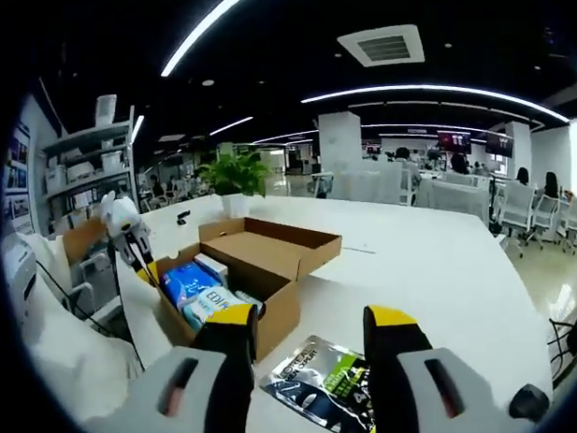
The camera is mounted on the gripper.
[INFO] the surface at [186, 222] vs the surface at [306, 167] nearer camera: surface at [186, 222]
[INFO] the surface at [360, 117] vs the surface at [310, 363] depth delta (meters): 4.72
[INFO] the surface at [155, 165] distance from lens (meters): 4.59
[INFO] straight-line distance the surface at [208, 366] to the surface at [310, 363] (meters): 0.23
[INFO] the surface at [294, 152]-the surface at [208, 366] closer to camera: surface at [208, 366]
